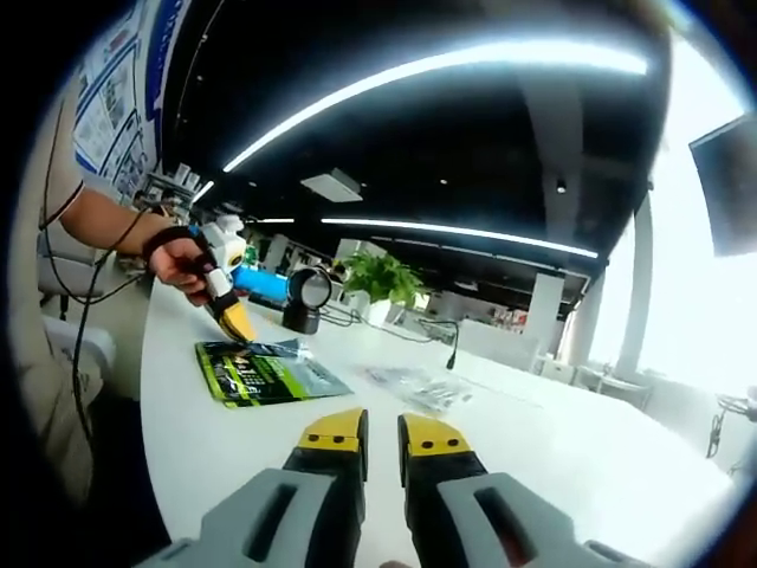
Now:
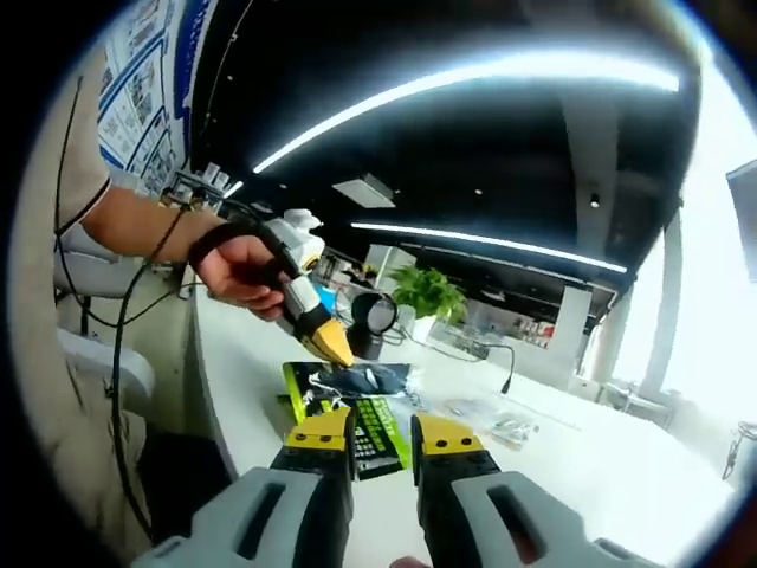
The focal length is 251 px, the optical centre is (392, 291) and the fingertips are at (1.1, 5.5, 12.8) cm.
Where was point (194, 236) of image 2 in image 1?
[147, 235]
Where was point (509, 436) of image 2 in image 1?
[429, 401]
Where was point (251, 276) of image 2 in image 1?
[185, 267]
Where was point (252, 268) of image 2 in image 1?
[186, 261]
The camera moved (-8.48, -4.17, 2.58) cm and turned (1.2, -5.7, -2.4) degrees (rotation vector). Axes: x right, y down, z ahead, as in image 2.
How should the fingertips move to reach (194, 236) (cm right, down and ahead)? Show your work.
In image 1: (147, 235)
Lens distortion: too large to triangulate
Depth ≈ 20.6 cm
Right of the camera ≈ -21.7 cm
Down from the camera ≈ -6.1 cm
Offset = (right, down, depth) - fingertips = (-21.7, -6.1, 20.6) - (1.1, 5.5, 12.8) = (-22.8, -11.6, 7.8) cm
Is that point where the fingertips would close? no
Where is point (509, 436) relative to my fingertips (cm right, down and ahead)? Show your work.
In image 1: (429, 401)
Lens distortion: too large to triangulate
Depth ≈ 27.5 cm
Right of the camera ≈ 16.0 cm
Down from the camera ≈ 19.8 cm
Offset = (right, down, depth) - fingertips = (16.0, 19.8, 27.5) - (1.1, 5.5, 12.8) = (14.9, 14.3, 14.7) cm
Is that point where the fingertips would close? no
